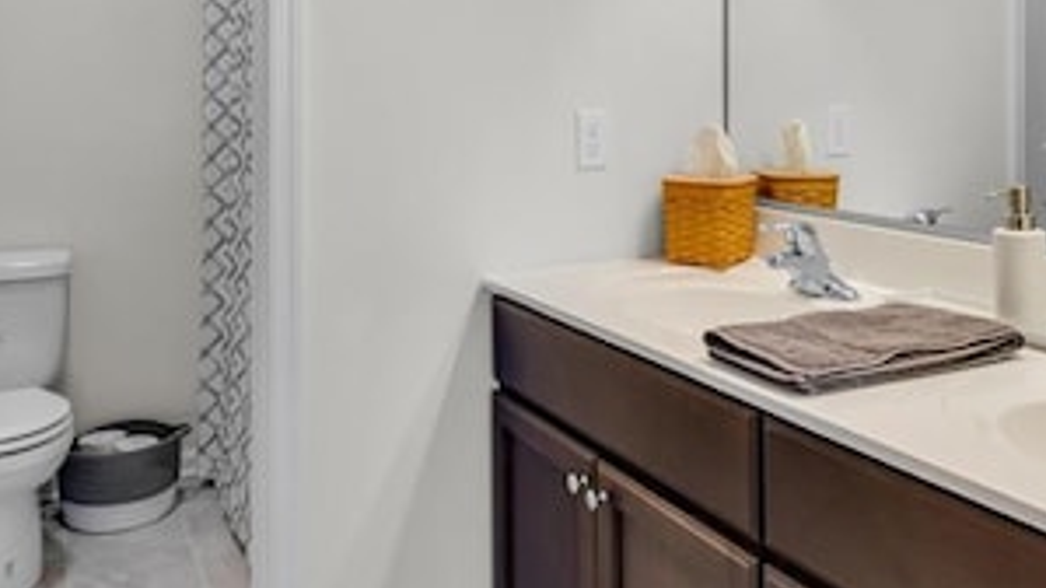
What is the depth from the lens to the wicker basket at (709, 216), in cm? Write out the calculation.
Edges: (659, 222), (758, 222)
Physical span parallel to the image plane ~ 18.7 cm
Span in pixels = 758 - 659 = 99 px
Focal length ~ 1060 px
Depth = focal length * physical span / span in pixels = 1060 * 18.7 / 99 = 200.2 cm
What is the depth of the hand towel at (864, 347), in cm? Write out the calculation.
Edges: (729, 367), (1000, 320)
Physical span parallel to the image plane ~ 34.2 cm
Span in pixels = sqrt((1000 - 729)**2 + (367 - 320)**2) = 275 px
Depth = focal length * physical span / span in pixels = 1060 * 34.2 / 275 = 131.8 cm
